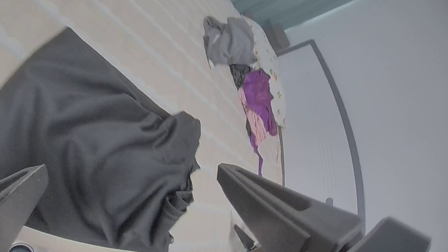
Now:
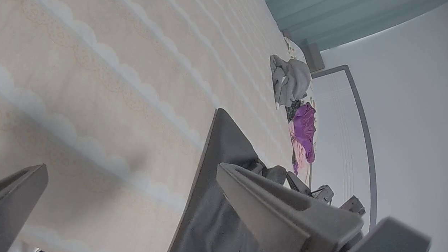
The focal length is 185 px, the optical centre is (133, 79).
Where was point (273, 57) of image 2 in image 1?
[208, 19]
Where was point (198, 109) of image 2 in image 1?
[28, 24]
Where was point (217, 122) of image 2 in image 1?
[54, 40]
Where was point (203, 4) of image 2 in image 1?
out of view
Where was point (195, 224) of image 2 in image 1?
out of view
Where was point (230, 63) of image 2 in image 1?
out of view
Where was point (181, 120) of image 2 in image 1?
out of view
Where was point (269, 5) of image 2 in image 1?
out of view
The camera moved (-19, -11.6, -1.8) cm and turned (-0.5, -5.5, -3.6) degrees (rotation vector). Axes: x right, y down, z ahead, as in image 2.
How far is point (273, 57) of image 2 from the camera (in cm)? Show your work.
Match in image 1: (208, 19)
Lens distortion: too large to triangulate
Depth by eye ≈ 58.4 cm
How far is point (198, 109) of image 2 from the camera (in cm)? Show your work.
Match in image 1: (28, 24)
Lens distortion: too large to triangulate
Depth by eye ≈ 23.3 cm
